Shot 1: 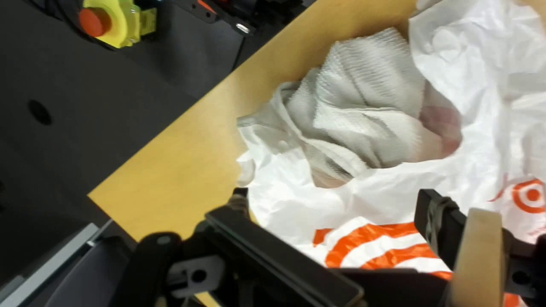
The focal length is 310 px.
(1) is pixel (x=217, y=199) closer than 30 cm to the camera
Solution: No.
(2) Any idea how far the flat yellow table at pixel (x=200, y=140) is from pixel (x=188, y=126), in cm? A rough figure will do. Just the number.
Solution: 3
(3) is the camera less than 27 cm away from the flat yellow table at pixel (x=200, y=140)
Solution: No.
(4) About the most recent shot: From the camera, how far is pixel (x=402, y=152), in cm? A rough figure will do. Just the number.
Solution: 38
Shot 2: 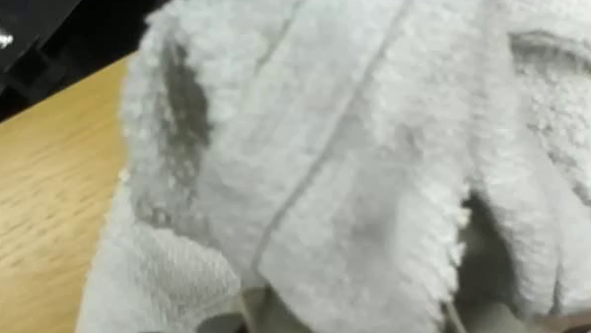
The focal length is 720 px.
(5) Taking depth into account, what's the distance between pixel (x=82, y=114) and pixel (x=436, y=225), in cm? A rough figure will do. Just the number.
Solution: 15
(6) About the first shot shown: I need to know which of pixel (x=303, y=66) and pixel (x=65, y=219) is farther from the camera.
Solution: pixel (x=65, y=219)
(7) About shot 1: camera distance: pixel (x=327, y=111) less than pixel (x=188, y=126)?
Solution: Yes.
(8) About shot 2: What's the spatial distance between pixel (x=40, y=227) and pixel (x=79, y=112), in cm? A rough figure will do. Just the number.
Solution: 4
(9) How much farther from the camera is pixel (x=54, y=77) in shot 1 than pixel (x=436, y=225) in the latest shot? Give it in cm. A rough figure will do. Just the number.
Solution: 199
